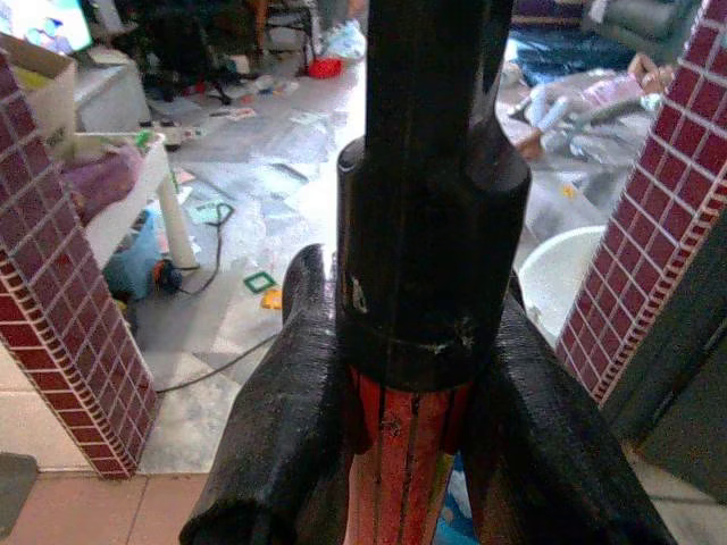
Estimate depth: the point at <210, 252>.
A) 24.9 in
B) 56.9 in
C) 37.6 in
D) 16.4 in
B
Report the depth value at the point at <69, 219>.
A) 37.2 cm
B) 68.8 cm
B
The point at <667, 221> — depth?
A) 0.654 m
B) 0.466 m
A
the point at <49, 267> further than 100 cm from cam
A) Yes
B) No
B
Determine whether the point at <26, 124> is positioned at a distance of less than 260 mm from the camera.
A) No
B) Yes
A
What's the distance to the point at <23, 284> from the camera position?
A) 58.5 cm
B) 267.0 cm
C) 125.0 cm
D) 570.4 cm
A
